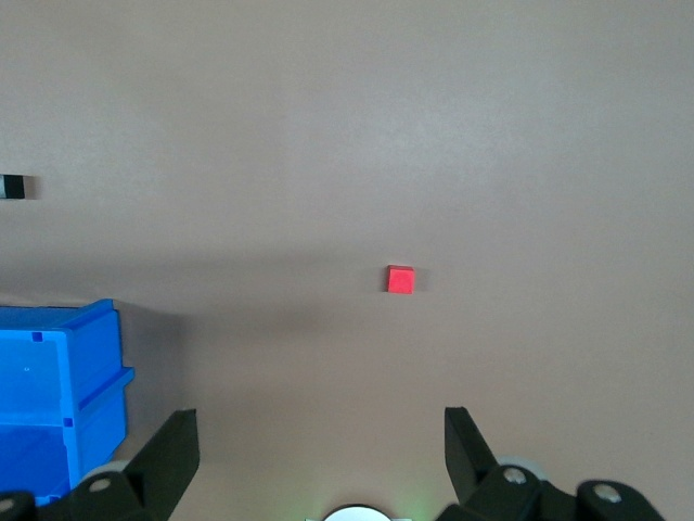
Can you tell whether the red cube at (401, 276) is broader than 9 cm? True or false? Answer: false
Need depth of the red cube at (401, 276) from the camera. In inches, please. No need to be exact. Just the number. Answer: 24
